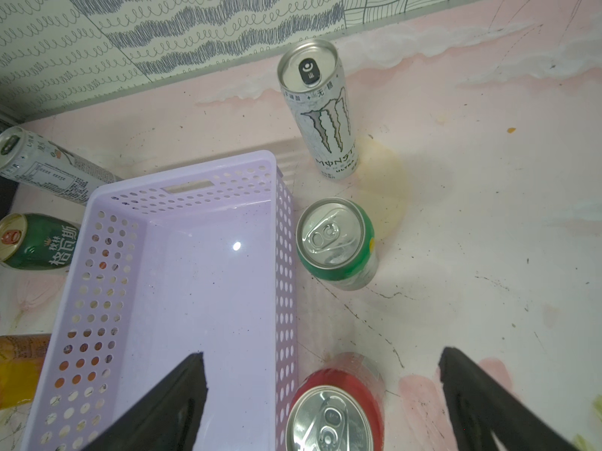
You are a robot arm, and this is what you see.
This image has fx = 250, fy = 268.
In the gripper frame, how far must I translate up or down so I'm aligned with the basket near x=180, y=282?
13.7 centimeters down

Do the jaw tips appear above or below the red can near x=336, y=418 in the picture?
Above

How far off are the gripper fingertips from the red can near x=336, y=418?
8.9 centimeters

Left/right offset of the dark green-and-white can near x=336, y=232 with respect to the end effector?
1.0 centimeters to the right

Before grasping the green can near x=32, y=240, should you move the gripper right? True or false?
False

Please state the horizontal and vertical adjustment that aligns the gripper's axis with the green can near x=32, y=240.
33.1 centimeters to the left; 5.9 centimeters down

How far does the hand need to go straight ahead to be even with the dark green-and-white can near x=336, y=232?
10.8 centimeters

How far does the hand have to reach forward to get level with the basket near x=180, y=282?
20.9 centimeters

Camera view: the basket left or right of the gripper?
Left

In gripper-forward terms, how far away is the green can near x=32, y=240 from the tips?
18.2 centimeters

